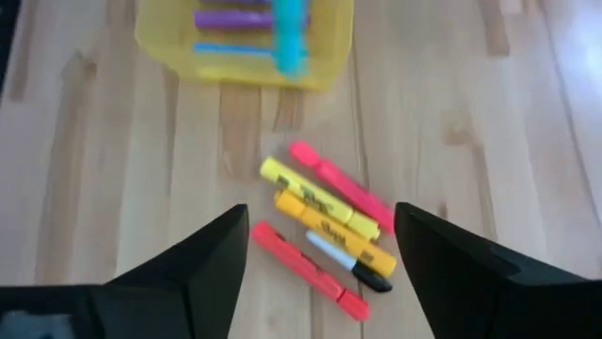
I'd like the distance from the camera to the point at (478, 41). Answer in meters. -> 0.32
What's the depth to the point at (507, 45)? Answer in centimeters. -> 32
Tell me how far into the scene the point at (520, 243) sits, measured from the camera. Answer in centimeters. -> 28
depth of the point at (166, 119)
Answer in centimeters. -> 31
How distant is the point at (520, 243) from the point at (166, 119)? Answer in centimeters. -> 36
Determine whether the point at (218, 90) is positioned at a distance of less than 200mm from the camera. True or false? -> False.
